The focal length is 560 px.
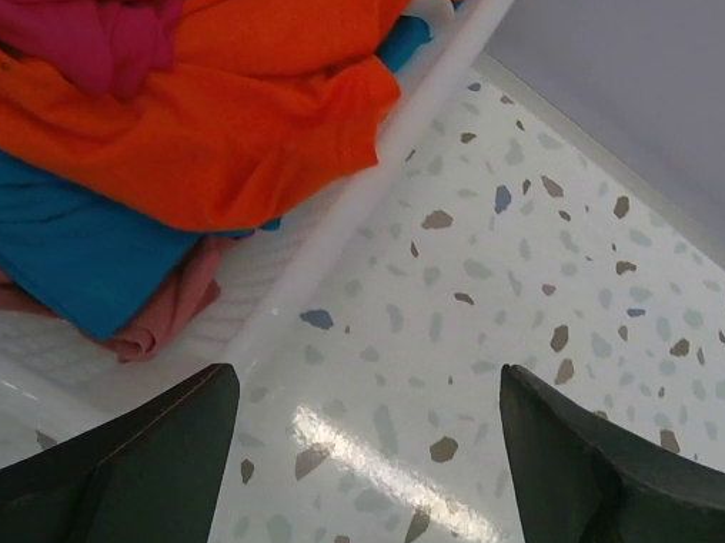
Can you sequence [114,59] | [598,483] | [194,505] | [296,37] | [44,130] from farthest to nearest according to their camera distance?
[296,37]
[114,59]
[44,130]
[194,505]
[598,483]

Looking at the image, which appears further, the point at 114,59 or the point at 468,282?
the point at 468,282

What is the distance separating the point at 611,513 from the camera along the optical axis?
2.90 inches

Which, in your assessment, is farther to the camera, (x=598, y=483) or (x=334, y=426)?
(x=334, y=426)

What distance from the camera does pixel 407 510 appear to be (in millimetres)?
317

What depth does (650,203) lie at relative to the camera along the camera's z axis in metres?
0.419

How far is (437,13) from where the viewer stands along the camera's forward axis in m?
0.304

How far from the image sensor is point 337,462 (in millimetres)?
313

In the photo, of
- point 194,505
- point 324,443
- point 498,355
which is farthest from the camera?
point 498,355

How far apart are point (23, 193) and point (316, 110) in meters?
0.131

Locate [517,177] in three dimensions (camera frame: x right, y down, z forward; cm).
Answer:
(11.0, -6.7, 38.9)

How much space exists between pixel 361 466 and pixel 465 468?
0.066 meters

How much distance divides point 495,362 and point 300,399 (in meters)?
0.127

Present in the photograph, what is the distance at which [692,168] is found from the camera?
1.313ft

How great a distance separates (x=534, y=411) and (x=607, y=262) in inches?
12.43

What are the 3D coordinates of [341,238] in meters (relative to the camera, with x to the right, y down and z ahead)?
(-0.008, -0.014, 0.235)

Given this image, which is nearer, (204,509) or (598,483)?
(598,483)

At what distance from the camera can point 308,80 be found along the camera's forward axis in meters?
0.283

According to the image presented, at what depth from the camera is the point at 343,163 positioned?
0.236m

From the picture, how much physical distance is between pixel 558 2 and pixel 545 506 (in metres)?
0.345

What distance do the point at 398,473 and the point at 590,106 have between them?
29.6 cm

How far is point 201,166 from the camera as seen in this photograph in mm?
239

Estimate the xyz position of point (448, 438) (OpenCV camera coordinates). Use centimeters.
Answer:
(5.3, 10.2, 33.3)
